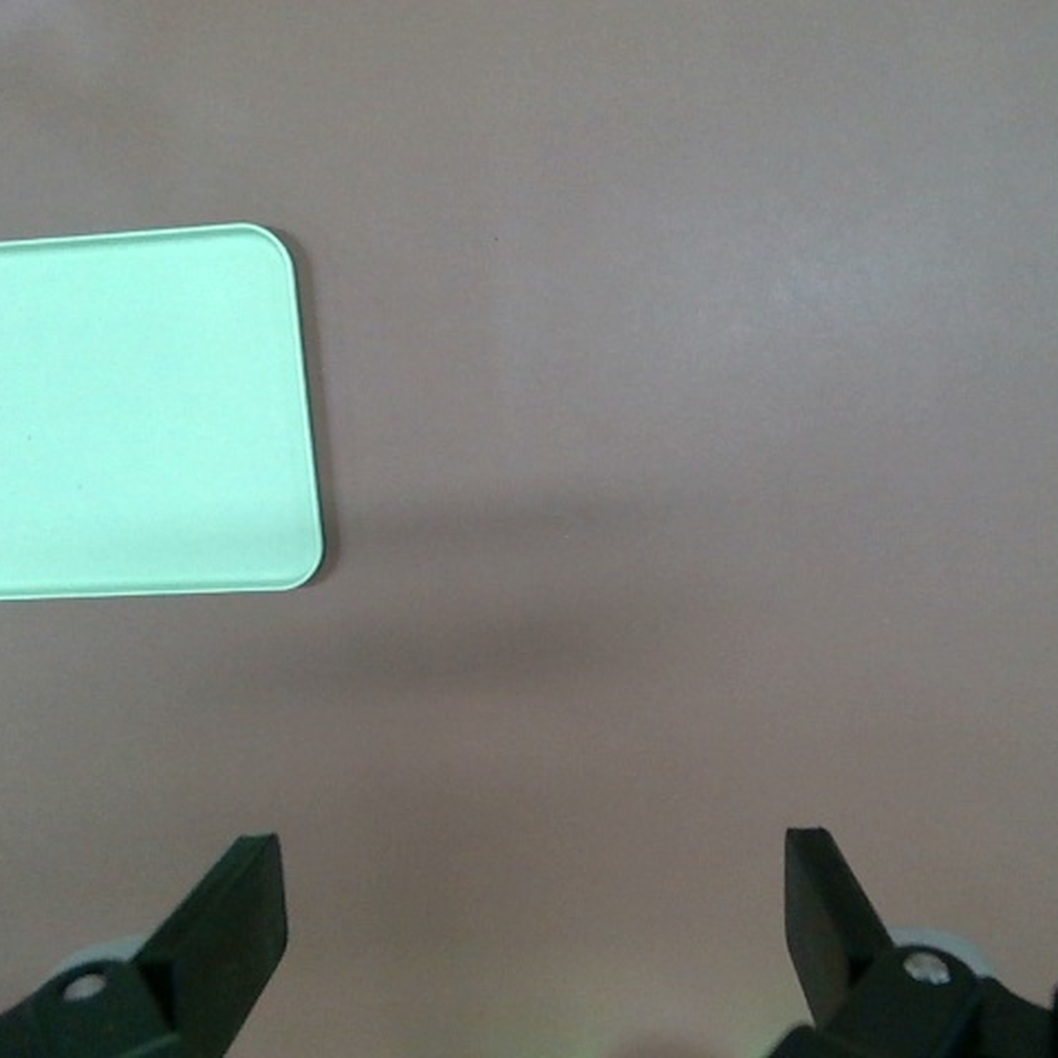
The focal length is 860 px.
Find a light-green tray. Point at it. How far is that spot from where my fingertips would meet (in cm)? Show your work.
Where the fingertips would meet: at (535, 843), depth ≈ 16.4 cm
Light-green tray: at (98, 435), depth ≈ 64.0 cm
Forward = object depth - fingertip depth = 64.0 - 16.4 = 47.6 cm
Right of the fingertips ≈ -36.2 cm
Down from the fingertips ≈ -13.3 cm
Distance = sqrt(forward^2 + right^2 + down^2) = sqrt(47.6^2 + (-36.2)^2 + (-13.3)^2) = 61.3 cm
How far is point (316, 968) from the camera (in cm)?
71.1
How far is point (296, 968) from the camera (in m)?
0.713
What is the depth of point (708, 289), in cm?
58.9
